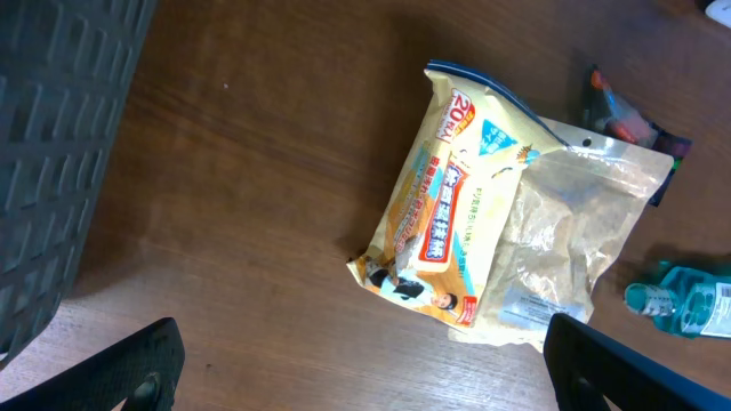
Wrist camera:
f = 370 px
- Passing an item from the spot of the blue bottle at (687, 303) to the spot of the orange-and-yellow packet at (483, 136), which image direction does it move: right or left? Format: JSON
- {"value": "left"}
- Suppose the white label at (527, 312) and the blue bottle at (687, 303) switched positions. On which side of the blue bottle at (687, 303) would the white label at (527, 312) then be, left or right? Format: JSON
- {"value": "right"}
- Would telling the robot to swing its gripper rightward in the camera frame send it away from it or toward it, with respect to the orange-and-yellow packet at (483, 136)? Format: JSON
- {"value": "toward it"}
